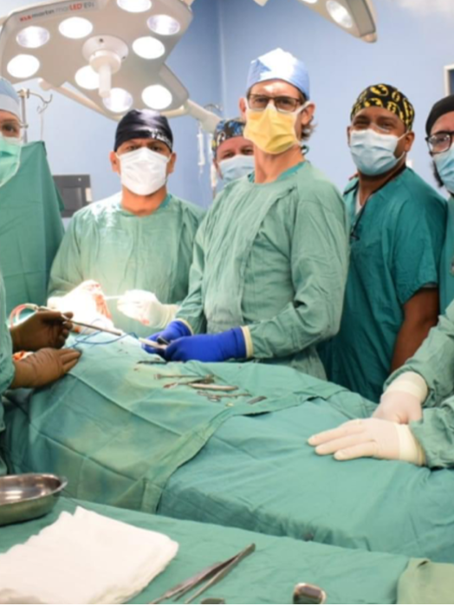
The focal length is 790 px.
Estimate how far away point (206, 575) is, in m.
0.95
